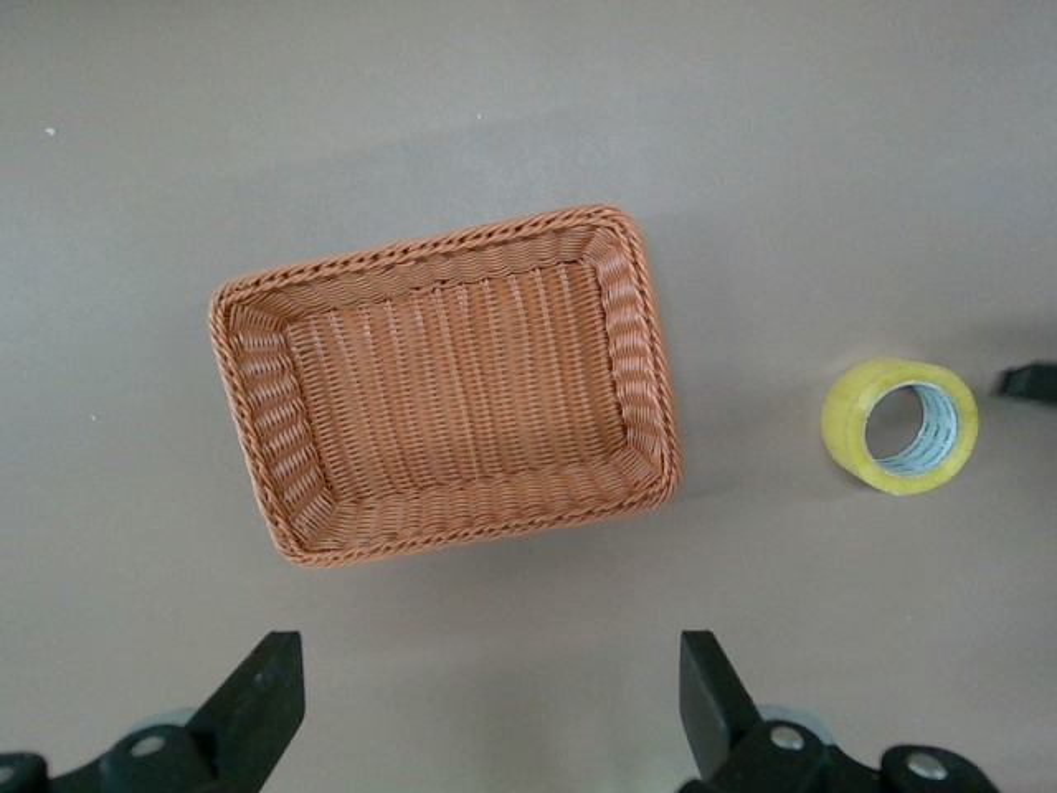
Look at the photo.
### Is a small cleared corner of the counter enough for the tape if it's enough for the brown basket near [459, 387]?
Yes

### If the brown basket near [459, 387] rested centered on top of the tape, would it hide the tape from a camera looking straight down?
Yes

